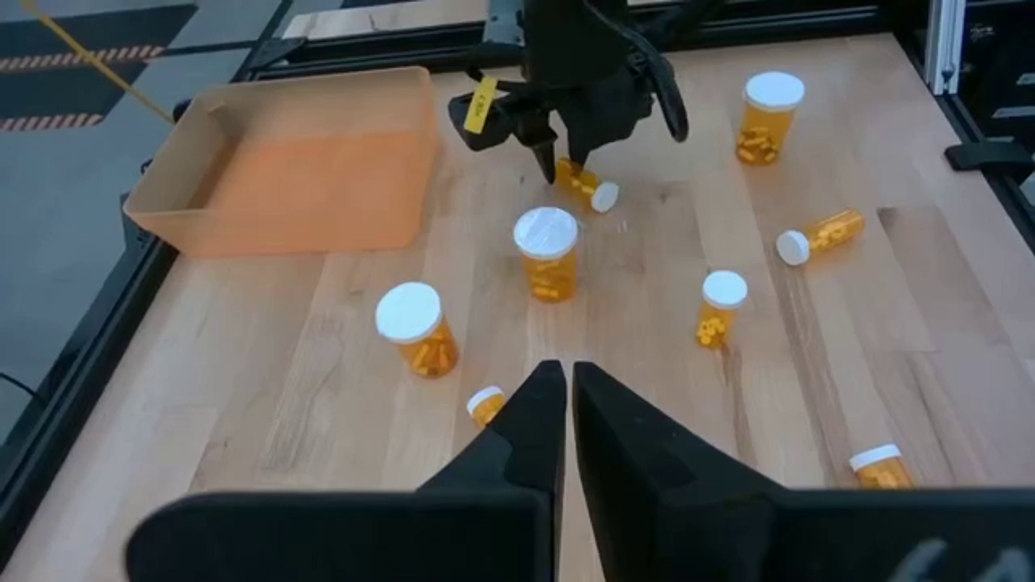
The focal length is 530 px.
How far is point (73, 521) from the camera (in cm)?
36.2
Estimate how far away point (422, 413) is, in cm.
37.4
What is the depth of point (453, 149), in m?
0.53
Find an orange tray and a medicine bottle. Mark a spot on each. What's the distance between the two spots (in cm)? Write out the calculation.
Orange tray: pixel (293, 167), depth ≈ 55.2 cm
Medicine bottle: pixel (408, 316), depth ≈ 34.4 cm
Offset across the image ≈ 22.5 cm
Depth offset = 55.2 - 34.4 = 20.8 cm
Distance = √(offset across the image² + depth offset²) = √(22.5² + 20.8²) = 30.6 cm
